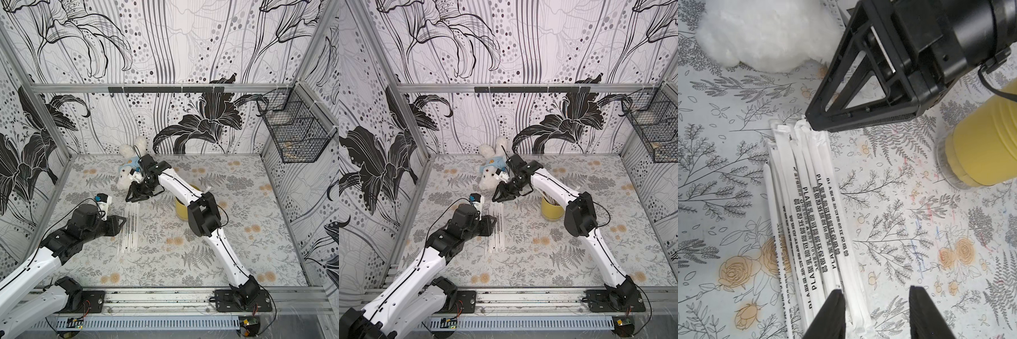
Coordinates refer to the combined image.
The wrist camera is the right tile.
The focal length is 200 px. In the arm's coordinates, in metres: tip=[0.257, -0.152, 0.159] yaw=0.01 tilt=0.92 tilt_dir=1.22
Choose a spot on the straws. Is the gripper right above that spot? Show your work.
Straws: pixel (807, 218)
Where the gripper would land: (820, 279)
Error right in the picture ~ -0.019 m
Error up in the picture ~ 0.058 m
Picture right, in the arm's axes = (cos(yaw), sin(yaw)) = (cos(0.01), sin(0.01)) = (1.000, 0.010)
Picture up, in the arm's axes = (-sin(yaw), cos(yaw)) = (-0.010, 1.000)
Move = error right * picture right + error up * picture up = -0.019 * (1.000, 0.010) + 0.058 * (-0.010, 1.000) = (-0.020, 0.058) m
Goal = tip + move = (0.257, -0.152) + (-0.020, 0.058) = (0.237, -0.094) m
Length of the move = sqrt((-0.020)**2 + 0.058**2) = 0.061 m
Lined up (within 0.02 m)? 0.061 >= 0.02, so no
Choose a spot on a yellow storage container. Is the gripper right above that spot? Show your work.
Yellow storage container: pixel (998, 150)
Where the gripper would land: (820, 279)
Error right in the picture ~ 0.183 m
Error up in the picture ~ 0.135 m
Picture right, in the arm's axes = (cos(yaw), sin(yaw)) = (cos(0.01), sin(0.01)) = (1.000, 0.010)
Picture up, in the arm's axes = (-sin(yaw), cos(yaw)) = (-0.010, 1.000)
Move = error right * picture right + error up * picture up = 0.183 * (1.000, 0.010) + 0.135 * (-0.010, 1.000) = (0.182, 0.137) m
Goal = tip + move = (0.257, -0.152) + (0.182, 0.137) = (0.439, -0.015) m
Length of the move = sqrt(0.182**2 + 0.137**2) = 0.228 m
Lined up (within 0.02 m)? 0.228 >= 0.02, so no
